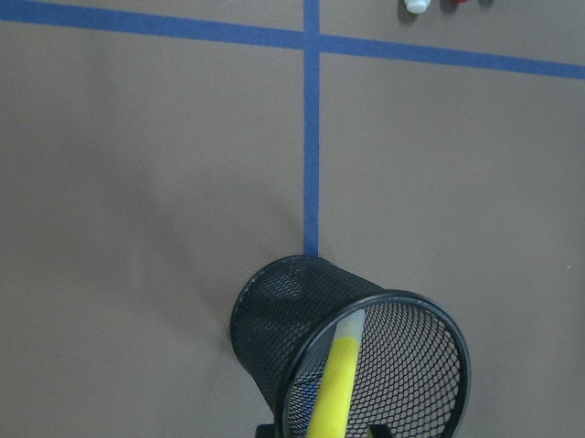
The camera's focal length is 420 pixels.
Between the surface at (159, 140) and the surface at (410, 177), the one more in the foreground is the surface at (159, 140).
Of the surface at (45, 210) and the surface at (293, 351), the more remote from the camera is the surface at (45, 210).
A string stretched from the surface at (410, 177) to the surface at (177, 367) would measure 7 in.
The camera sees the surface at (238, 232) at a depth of 10 in.
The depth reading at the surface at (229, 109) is 9 in.
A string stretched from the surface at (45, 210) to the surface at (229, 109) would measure 4 in.
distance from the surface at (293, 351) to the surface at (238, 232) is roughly 4 in
